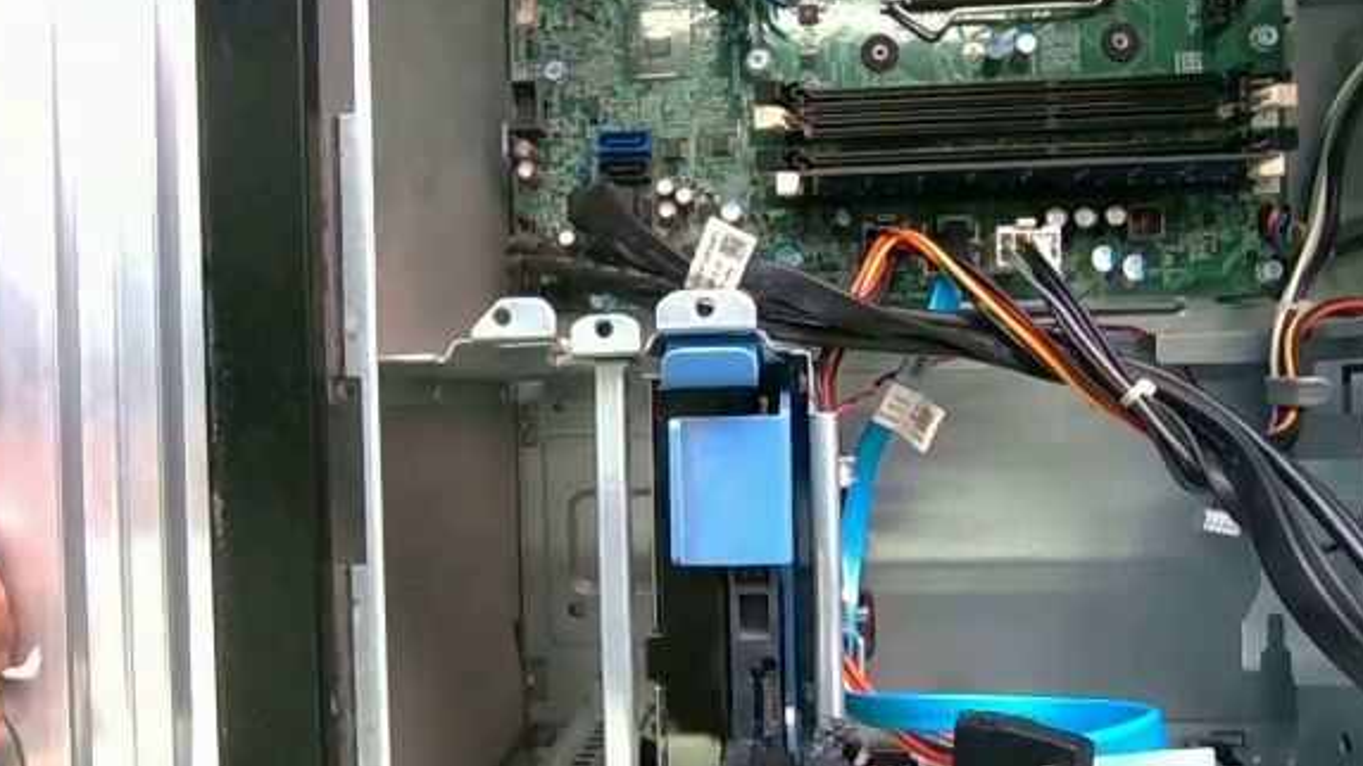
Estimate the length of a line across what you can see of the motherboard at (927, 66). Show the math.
True span: about 24.4 cm
Endpoints: (512, 66), (1285, 66)
Span in pixels = 1285 - 512 = 773 px
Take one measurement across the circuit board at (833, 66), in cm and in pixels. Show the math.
True span: about 24.2 cm
Endpoints: (512, 66), (1283, 66)
Span in pixels = 1283 - 512 = 771 px
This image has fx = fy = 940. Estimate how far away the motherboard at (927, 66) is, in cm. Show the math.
Depth = focal length * true span / span in pixels = 940 * 24.4 / 773 = 29.7 cm
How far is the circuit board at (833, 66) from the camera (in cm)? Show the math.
Depth = focal length * true span / span in pixels = 940 * 24.2 / 771 = 29.5 cm
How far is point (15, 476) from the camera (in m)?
0.343
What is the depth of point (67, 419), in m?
0.341
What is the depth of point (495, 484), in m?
0.296
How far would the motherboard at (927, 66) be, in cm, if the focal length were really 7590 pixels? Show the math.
Depth = focal length * true span / span in pixels = 7590 * 24.4 / 773 = 239.6 cm
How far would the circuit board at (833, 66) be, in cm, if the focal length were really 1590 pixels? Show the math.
Depth = focal length * true span / span in pixels = 1590 * 24.2 / 771 = 49.9 cm
